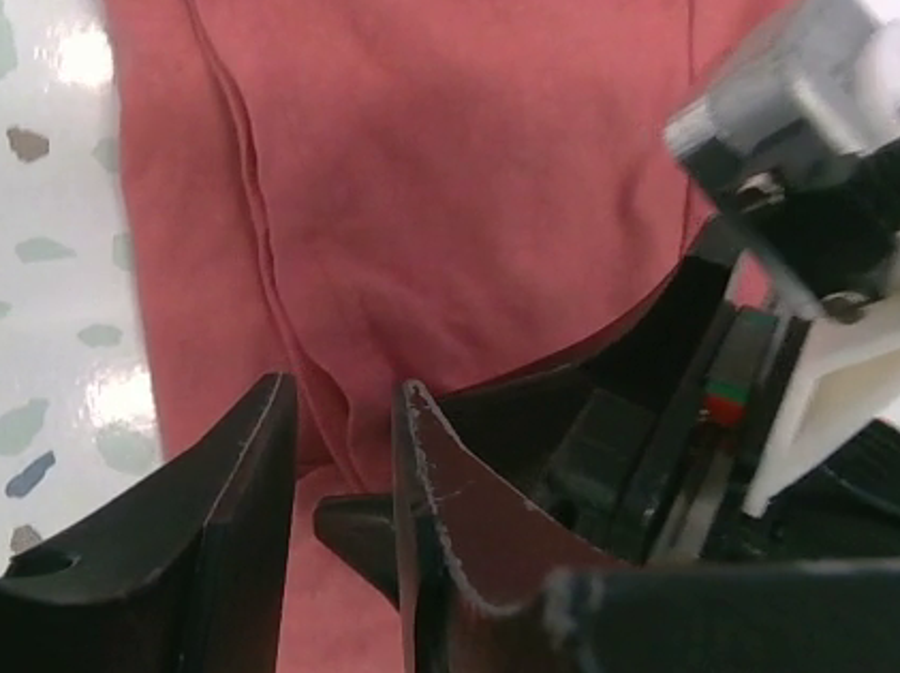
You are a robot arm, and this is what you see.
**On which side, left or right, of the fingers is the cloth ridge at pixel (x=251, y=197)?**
left

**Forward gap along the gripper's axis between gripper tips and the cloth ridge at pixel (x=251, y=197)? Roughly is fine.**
91 mm

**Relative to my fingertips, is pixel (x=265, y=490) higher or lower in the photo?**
lower

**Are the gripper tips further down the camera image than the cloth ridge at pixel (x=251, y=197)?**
yes

